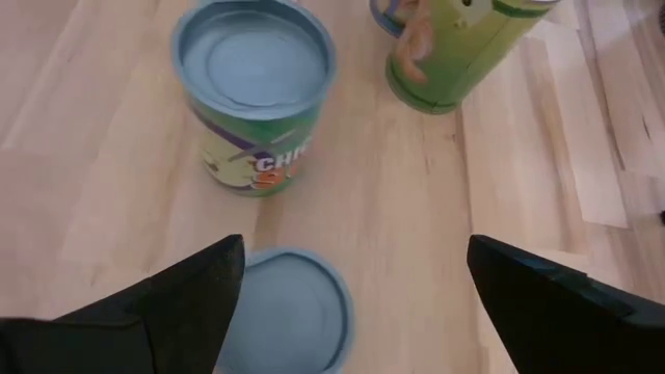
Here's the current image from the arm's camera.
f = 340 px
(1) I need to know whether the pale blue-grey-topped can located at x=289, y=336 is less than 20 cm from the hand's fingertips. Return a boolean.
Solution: True
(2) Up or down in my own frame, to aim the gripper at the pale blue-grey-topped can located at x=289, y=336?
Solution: Down
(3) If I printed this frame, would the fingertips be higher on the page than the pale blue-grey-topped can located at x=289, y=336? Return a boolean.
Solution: True
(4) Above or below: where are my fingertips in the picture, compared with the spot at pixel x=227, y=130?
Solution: Below
